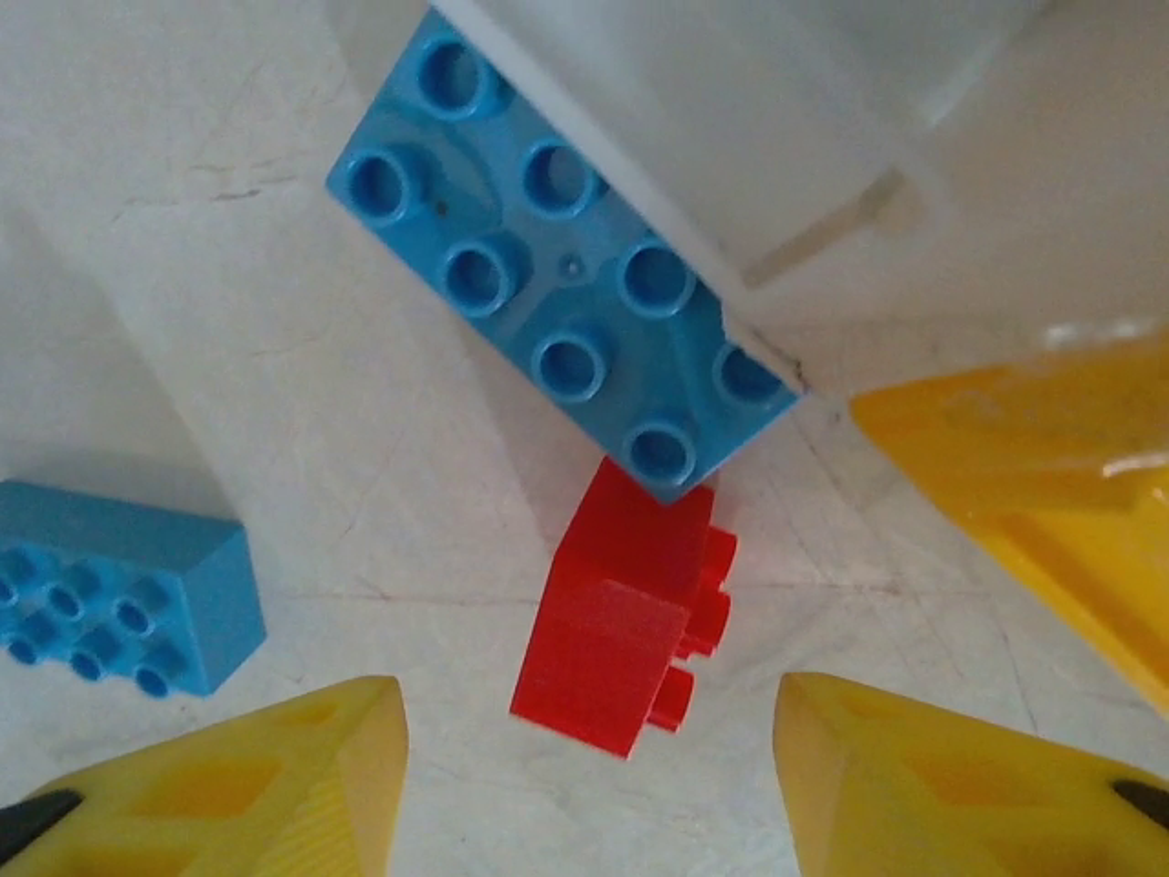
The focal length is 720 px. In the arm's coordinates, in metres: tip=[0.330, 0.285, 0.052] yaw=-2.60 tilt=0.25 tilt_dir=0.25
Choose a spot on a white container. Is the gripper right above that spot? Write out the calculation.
White container: at (731, 112)
Where the gripper would land: (600, 672)
Gap right in the picture ≈ 0.013 m
Gap up in the picture ≈ 0.070 m
Picture right, in the arm's axes = (cos(yaw), sin(yaw)) = (cos(-2.60), sin(-2.60)) = (-0.857, -0.516)
Picture up, in the arm's axes = (-sin(yaw), cos(yaw)) = (0.516, -0.857)
Move = gap right × picture right + gap up × picture up = 0.013 × (-0.857, -0.516) + 0.070 × (0.516, -0.857) = (0.025, -0.067) m
Target = tip + move = (0.330, 0.285) + (0.025, -0.067) = (0.355, 0.218) m
Length of the move = √(0.025² + (-0.067)²) = 0.072 m
Lined up (within 0.02 m)? 0.072 ≥ 0.02, so no
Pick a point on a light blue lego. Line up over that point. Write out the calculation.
Light blue lego: at (558, 295)
Where the gripper would land: (600, 672)
Gap right in the picture ≈ -0.007 m
Gap up in the picture ≈ 0.051 m
Picture right, in the arm's axes = (cos(yaw), sin(yaw)) = (cos(-2.60), sin(-2.60)) = (-0.857, -0.516)
Picture up, in the arm's axes = (-sin(yaw), cos(yaw)) = (0.516, -0.857)
Move = gap right × picture right + gap up × picture up = -0.007 × (-0.857, -0.516) + 0.051 × (0.516, -0.857) = (0.032, -0.040) m
Target = tip + move = (0.330, 0.285) + (0.032, -0.040) = (0.362, 0.245) m
Length of the move = √(0.032² + (-0.040)²) = 0.051 m
Lined up already (within 0.02 m)? 0.051 ≥ 0.02, so no
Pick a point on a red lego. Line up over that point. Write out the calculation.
Red lego: at (612, 620)
Where the gripper would land: (600, 672)
Gap right in the picture ≈ 0.002 m
Gap up in the picture ≈ 0.009 m
Picture right, in the arm's axes = (cos(yaw), sin(yaw)) = (cos(-2.60), sin(-2.60)) = (-0.857, -0.516)
Picture up, in the arm's axes = (-sin(yaw), cos(yaw)) = (0.516, -0.857)
Move = gap right × picture right + gap up × picture up = 0.002 × (-0.857, -0.516) + 0.009 × (0.516, -0.857) = (0.003, -0.009) m
Target = tip + move = (0.330, 0.285) + (0.003, -0.009) = (0.333, 0.276) m
Length of the move = √(0.003² + (-0.009)²) = 0.009 m
Lined up already (within 0.02 m)? 0.009 < 0.02, so yes
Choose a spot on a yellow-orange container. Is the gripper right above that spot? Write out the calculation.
Yellow-orange container: at (1040, 457)
Where the gripper would land: (600, 672)
Gap right in the picture ≈ 0.041 m
Gap up in the picture ≈ 0.044 m
Picture right, in the arm's axes = (cos(yaw), sin(yaw)) = (cos(-2.60), sin(-2.60)) = (-0.857, -0.516)
Picture up, in the arm's axes = (-sin(yaw), cos(yaw)) = (0.516, -0.857)
Move = gap right × picture right + gap up × picture up = 0.041 × (-0.857, -0.516) + 0.044 × (0.516, -0.857) = (-0.012, -0.059) m
Target = tip + move = (0.330, 0.285) + (-0.012, -0.059) = (0.318, 0.226) m
Length of the move = √((-0.012)² + (-0.059)²) = 0.060 m
Lined up (within 0.02 m)? 0.060 ≥ 0.02, so no
